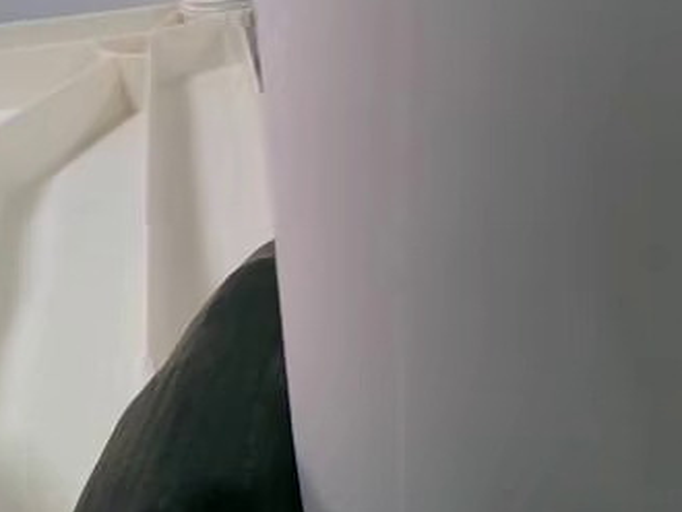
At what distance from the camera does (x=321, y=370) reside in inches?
2.19

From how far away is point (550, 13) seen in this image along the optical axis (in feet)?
0.149

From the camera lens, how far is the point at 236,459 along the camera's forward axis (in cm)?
5.9

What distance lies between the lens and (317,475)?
0.194 ft

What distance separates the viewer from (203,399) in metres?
0.063

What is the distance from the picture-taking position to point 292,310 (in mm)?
57

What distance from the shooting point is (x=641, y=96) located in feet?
0.154
